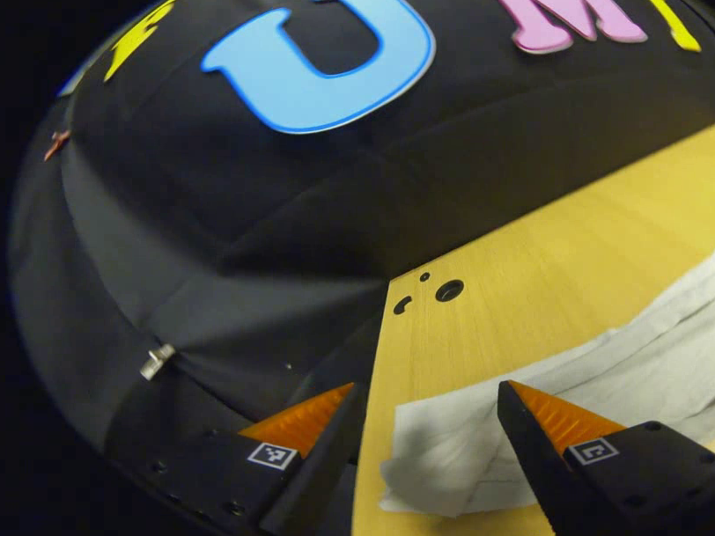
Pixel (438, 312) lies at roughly 422 mm from the camera.
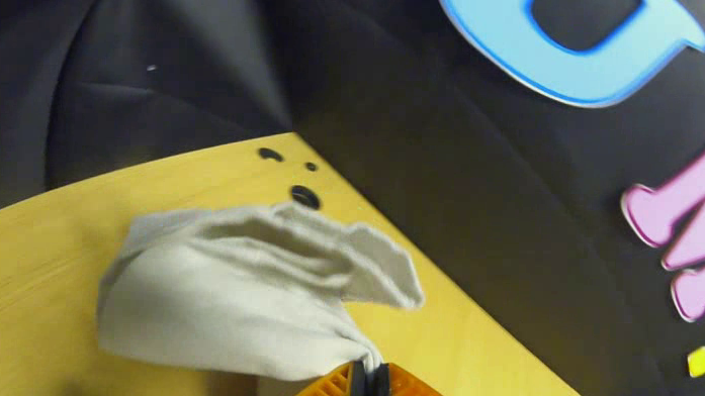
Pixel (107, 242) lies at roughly 219 mm from the camera.
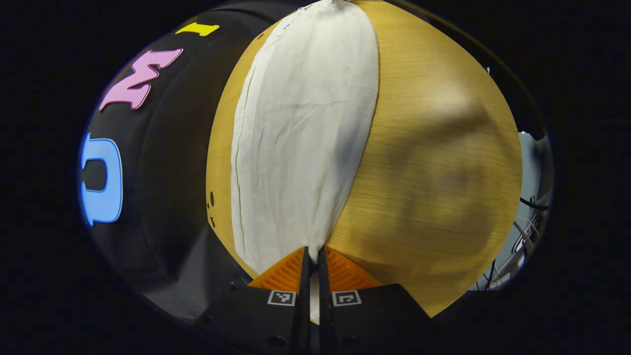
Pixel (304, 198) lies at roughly 149 mm from the camera.
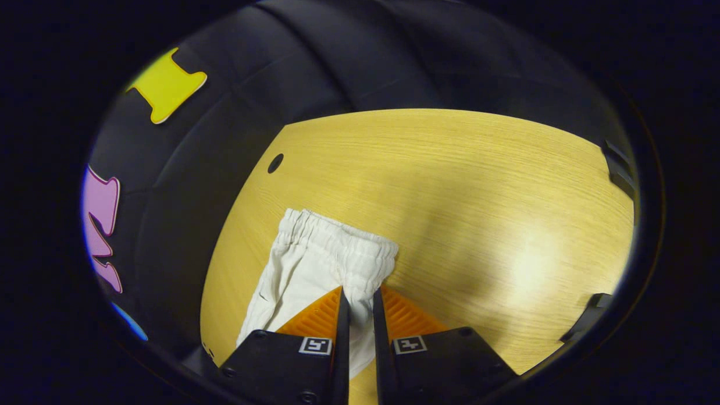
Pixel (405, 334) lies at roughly 68 mm from the camera.
